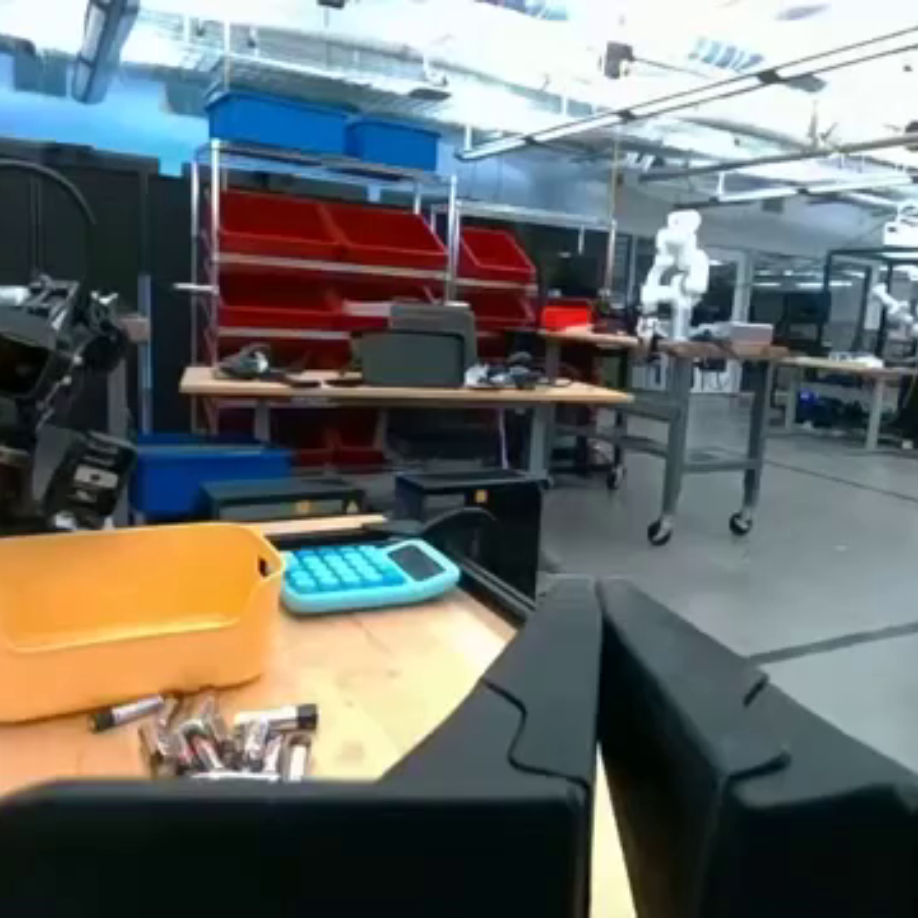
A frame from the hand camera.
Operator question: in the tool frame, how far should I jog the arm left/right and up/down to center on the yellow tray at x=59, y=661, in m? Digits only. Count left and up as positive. +0.262, -0.209
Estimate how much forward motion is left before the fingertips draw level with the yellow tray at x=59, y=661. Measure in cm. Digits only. 29.5
